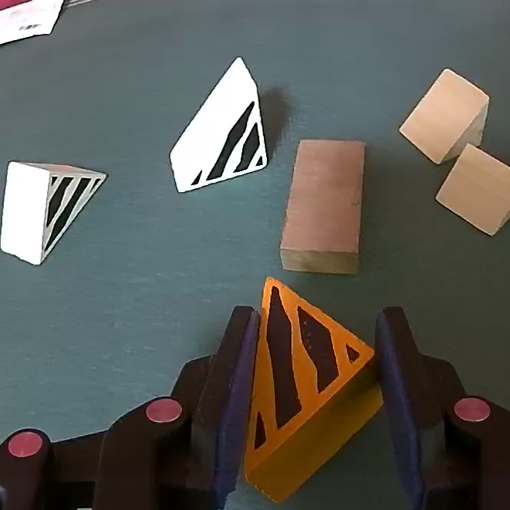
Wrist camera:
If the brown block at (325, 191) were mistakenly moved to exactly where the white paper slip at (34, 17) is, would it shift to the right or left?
left
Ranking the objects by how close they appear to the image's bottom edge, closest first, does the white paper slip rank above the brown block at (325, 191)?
no
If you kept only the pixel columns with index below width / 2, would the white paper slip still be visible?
yes
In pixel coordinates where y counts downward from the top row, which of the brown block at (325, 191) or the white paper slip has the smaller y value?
the white paper slip
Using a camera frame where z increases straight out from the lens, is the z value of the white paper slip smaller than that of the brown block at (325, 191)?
no
